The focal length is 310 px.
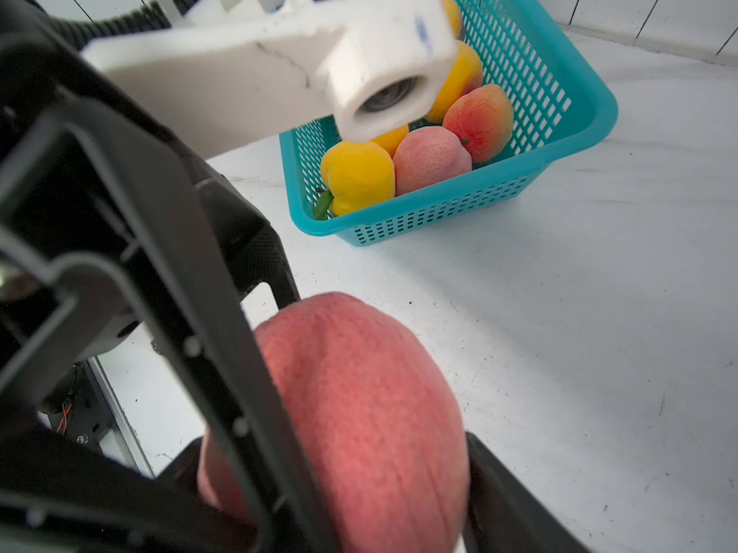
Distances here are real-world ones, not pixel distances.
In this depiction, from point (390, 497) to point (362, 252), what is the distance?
311mm

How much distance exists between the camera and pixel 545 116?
0.995ft

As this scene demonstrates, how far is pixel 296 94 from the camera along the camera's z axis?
0.09 metres

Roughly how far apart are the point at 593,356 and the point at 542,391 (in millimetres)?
51

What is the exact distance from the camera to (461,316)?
1.052ft

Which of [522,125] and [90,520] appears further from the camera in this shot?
[522,125]

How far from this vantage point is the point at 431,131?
0.30 meters

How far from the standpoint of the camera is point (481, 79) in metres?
0.37

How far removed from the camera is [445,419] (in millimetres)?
76

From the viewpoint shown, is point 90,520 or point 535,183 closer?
point 90,520

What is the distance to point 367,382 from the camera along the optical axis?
0.07 m

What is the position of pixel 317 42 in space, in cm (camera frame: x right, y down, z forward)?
(-1.3, -5.5, 7.7)

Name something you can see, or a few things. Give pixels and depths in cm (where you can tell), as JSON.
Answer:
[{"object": "white marbled tabletop", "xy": [571, 335], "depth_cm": 29.9}, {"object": "teal perforated plastic basket", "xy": [451, 210]}]

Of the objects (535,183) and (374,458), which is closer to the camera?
(374,458)

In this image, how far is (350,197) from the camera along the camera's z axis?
0.950 ft

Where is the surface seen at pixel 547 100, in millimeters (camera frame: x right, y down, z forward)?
(157, -147, 300)

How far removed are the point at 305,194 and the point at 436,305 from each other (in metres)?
0.17
